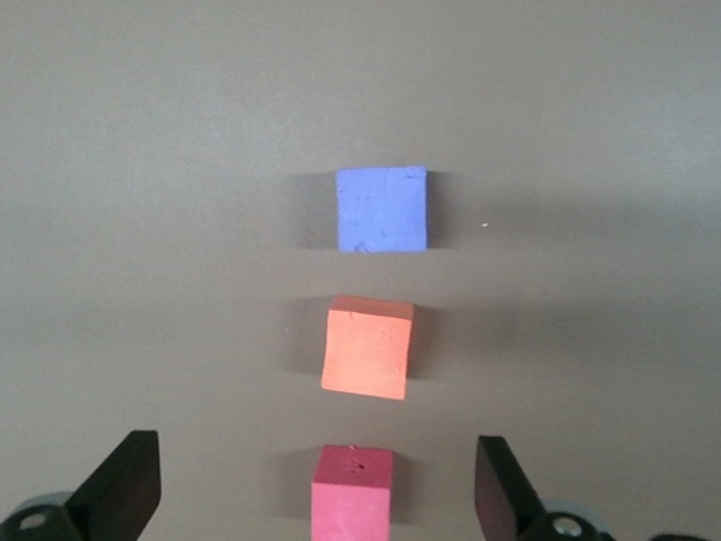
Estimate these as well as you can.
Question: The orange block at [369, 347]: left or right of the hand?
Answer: Right, I think.

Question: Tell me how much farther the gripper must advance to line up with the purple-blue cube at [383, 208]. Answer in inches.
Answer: 8.5 in along the approach axis.

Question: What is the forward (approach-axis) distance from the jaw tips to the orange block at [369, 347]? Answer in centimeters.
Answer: Roughly 22.3 cm.

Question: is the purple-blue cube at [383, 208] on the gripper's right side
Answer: Yep

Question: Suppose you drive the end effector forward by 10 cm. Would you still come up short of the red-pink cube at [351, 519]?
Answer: Yep

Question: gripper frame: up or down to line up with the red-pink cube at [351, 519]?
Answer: Move the gripper down.

